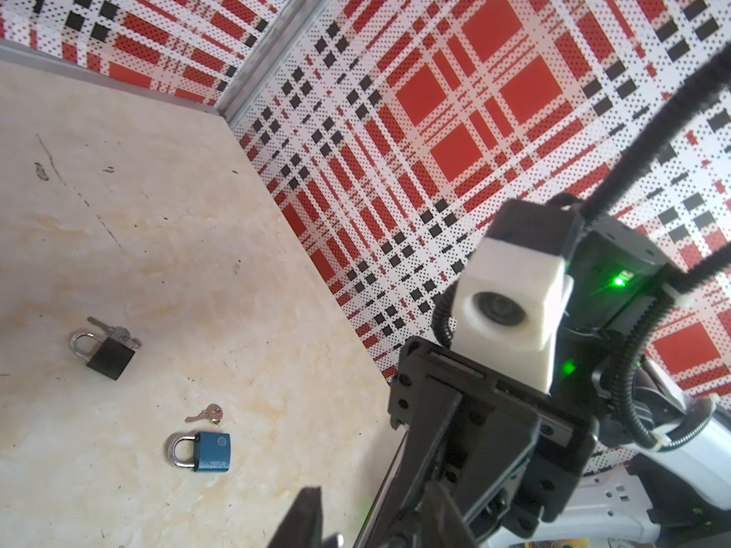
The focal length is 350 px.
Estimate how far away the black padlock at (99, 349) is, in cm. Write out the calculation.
True size: about 4.7 cm
Edges: (88, 367), (115, 326)
Apparent size = sqrt((115 - 88)^2 + (367 - 326)^2) = 49 px
Distance from the camera = focal length * true size / apparent size = 350 * 4.7 / 49 = 33.6 cm
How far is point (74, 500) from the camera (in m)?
0.281
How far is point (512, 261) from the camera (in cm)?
11.9
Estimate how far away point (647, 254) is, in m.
0.189
